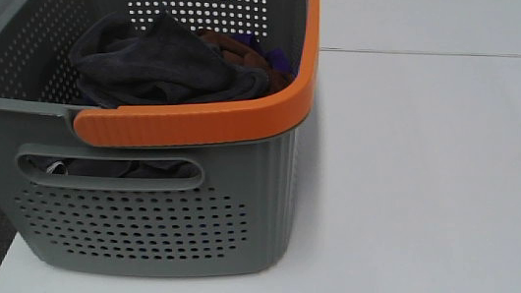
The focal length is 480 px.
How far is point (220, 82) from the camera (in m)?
0.469
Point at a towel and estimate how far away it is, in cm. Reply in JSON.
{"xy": [155, 64], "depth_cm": 45.4}
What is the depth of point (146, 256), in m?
0.403
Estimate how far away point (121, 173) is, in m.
0.429
